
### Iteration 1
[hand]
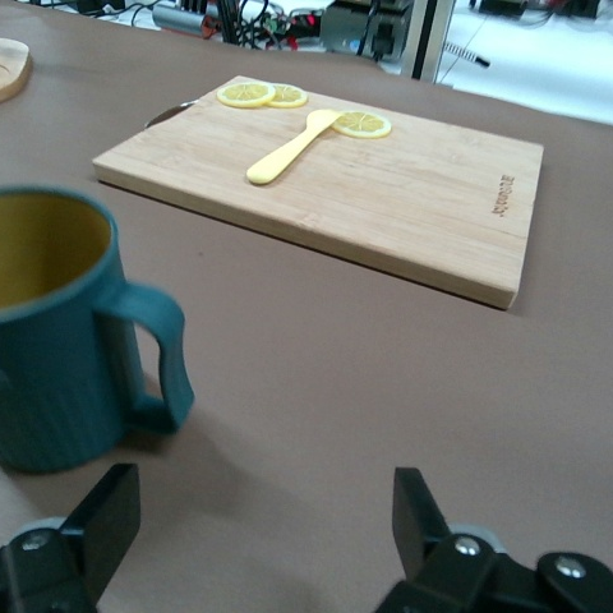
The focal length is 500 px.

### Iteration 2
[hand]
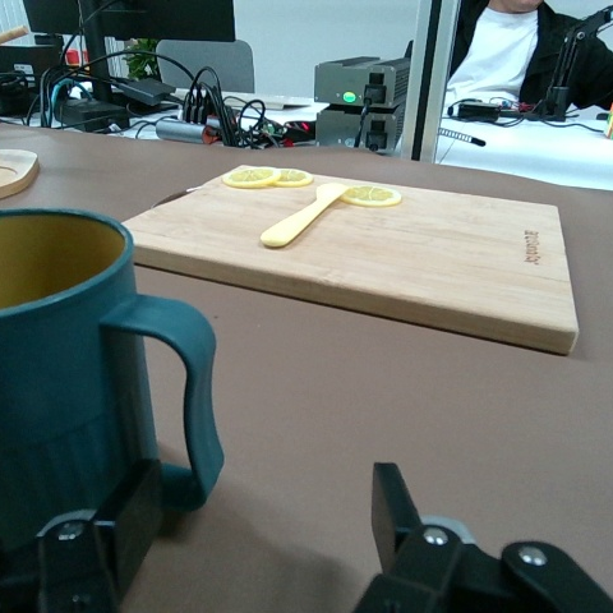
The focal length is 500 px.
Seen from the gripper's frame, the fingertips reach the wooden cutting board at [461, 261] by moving 0.124 m right, 0.081 m up and 0.189 m forward.
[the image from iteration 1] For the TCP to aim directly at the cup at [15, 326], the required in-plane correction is 0.077 m left and 0.059 m up.
